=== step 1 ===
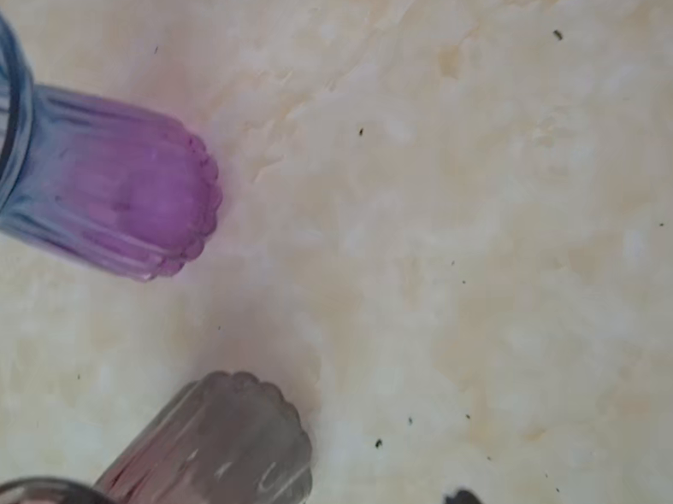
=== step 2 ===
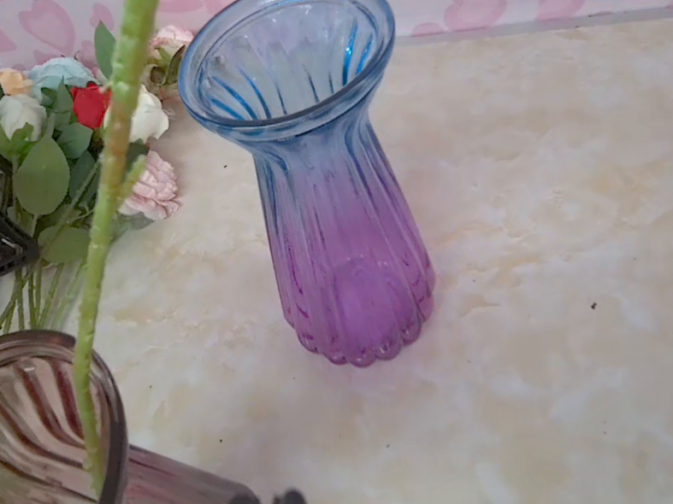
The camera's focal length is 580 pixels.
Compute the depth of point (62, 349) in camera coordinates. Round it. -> 19 cm.
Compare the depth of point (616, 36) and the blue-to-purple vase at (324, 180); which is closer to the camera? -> The blue-to-purple vase at (324, 180).
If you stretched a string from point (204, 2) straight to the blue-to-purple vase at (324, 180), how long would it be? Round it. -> 42 cm.
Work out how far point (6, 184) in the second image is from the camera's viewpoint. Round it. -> 52 cm.
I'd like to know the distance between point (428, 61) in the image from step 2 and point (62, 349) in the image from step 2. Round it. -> 45 cm.
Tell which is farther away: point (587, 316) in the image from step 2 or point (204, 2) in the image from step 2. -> Point (204, 2) in the image from step 2.
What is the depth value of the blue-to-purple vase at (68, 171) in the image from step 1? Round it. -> 23 cm.
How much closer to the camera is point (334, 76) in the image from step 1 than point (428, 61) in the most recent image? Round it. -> 17 cm.
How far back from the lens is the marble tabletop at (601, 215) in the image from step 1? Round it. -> 37 cm.
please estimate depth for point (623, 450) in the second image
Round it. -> 35 cm.
